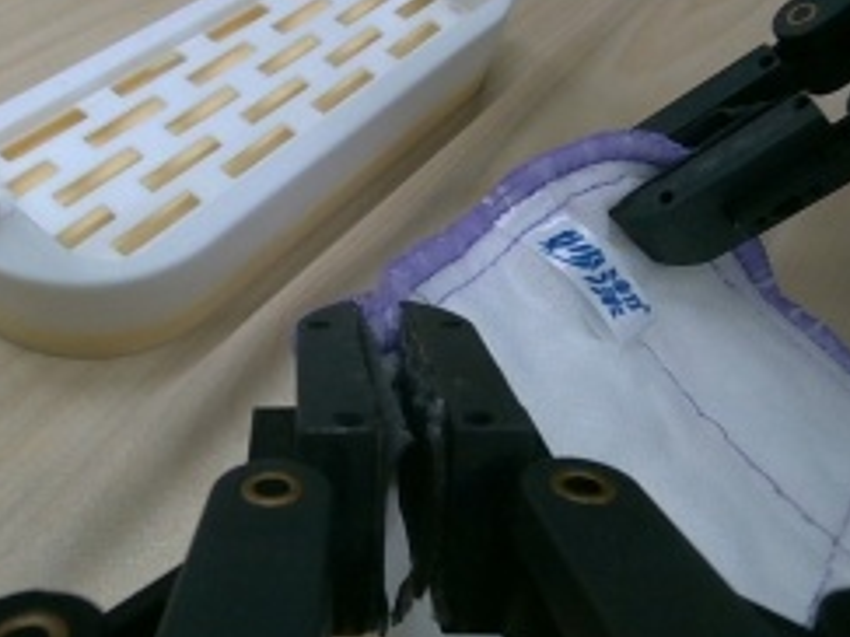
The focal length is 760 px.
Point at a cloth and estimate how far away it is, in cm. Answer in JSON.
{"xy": [680, 376], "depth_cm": 15.0}
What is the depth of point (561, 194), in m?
0.148
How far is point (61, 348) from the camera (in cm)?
14.7
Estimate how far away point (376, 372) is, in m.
0.091
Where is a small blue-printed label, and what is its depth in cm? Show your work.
Position in the image: (568, 243)
Endpoints: (552, 224), (641, 327)
Size in pixels = √((641 - 552)² + (327 - 224)²) = 136 px
Actual size ≈ 2.5 cm
Depth = focal length · actual size / size in pixels = 760 · 2.5 / 136 = 14.0 cm
